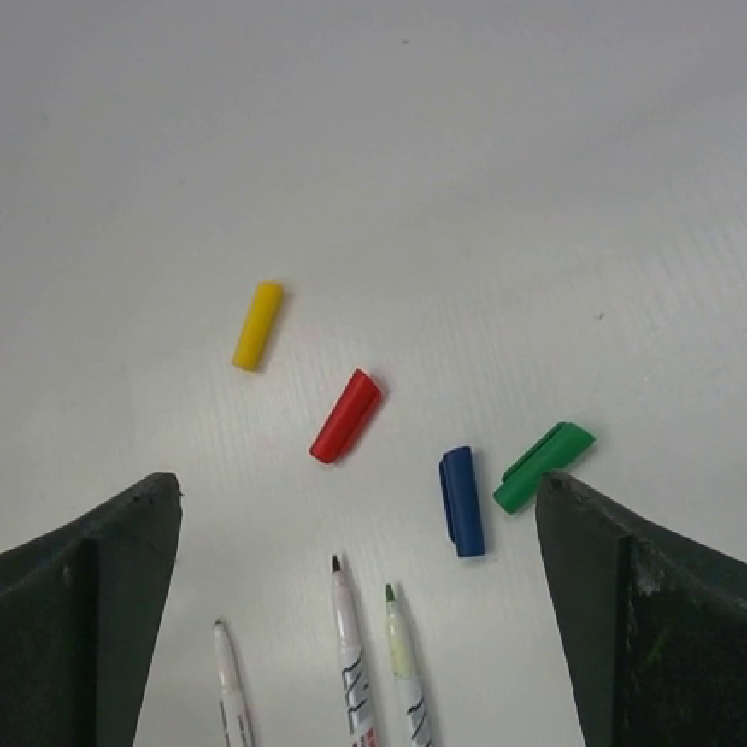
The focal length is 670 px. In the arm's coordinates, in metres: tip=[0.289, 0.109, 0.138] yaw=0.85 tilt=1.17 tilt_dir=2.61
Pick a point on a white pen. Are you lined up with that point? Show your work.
White pen: pixel (235, 710)
Spot straight below the gripper: (495, 523)
Offset right in the image ≈ -0.115 m
Offset up in the image ≈ -0.074 m
Image right, in the arm's axes = (cos(yaw), sin(yaw)) = (cos(0.85), sin(0.85)) = (0.660, 0.751)
Image up, in the arm's axes = (-sin(yaw), cos(yaw)) = (-0.751, 0.660)
Move = offset right × image right + offset up × image up = -0.115 × (0.660, 0.751) + (-0.074) × (-0.751, 0.660) = (-0.020, -0.135) m
Target = tip + move = (0.289, 0.109) + (-0.020, -0.135) = (0.269, -0.026) m
Length of the move = √((-0.020)² + (-0.135)²) = 0.136 m
Lined up (within 0.02 m)? 0.136 ≥ 0.02, so no
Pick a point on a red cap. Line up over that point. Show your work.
Red cap: pixel (359, 399)
Spot straight below the gripper: (495, 523)
Offset right in the image ≈ -0.052 m
Offset up in the image ≈ 0.053 m
Image right, in the arm's axes = (cos(yaw), sin(yaw)) = (cos(0.85), sin(0.85)) = (0.660, 0.751)
Image up, in the arm's axes = (-sin(yaw), cos(yaw)) = (-0.751, 0.660)
Move = offset right × image right + offset up × image up = -0.052 × (0.660, 0.751) + 0.053 × (-0.751, 0.660) = (-0.074, -0.004) m
Target = tip + move = (0.289, 0.109) + (-0.074, -0.004) = (0.215, 0.105) m
Length of the move = √((-0.074)² + (-0.004)²) = 0.074 m
Lined up before moving (within 0.02 m)? 0.074 ≥ 0.02, so no
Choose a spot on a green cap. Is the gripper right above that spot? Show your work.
Green cap: pixel (564, 441)
Spot straight below the gripper: (495, 523)
Offset right in the image ≈ 0.029 m
Offset up in the image ≈ 0.028 m
Image right, in the arm's axes = (cos(yaw), sin(yaw)) = (cos(0.85), sin(0.85)) = (0.660, 0.751)
Image up, in the arm's axes = (-sin(yaw), cos(yaw)) = (-0.751, 0.660)
Move = offset right × image right + offset up × image up = 0.029 × (0.660, 0.751) + 0.028 × (-0.751, 0.660) = (-0.002, 0.040) m
Target = tip + move = (0.289, 0.109) + (-0.002, 0.040) = (0.287, 0.149) m
Length of the move = √((-0.002)² + 0.040²) = 0.040 m
Lined up (within 0.02 m)? 0.040 ≥ 0.02, so no
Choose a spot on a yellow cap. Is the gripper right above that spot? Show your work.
Yellow cap: pixel (269, 291)
Spot straight below the gripper: (495, 523)
Offset right in the image ≈ -0.096 m
Offset up in the image ≈ 0.109 m
Image right, in the arm's axes = (cos(yaw), sin(yaw)) = (cos(0.85), sin(0.85)) = (0.660, 0.751)
Image up, in the arm's axes = (-sin(yaw), cos(yaw)) = (-0.751, 0.660)
Move = offset right × image right + offset up × image up = -0.096 × (0.660, 0.751) + 0.109 × (-0.751, 0.660) = (-0.145, 0.000) m
Target = tip + move = (0.289, 0.109) + (-0.145, 0.000) = (0.144, 0.109) m
Length of the move = √((-0.145)² + 0.000²) = 0.145 m
Lined up (within 0.02 m)? 0.145 ≥ 0.02, so no
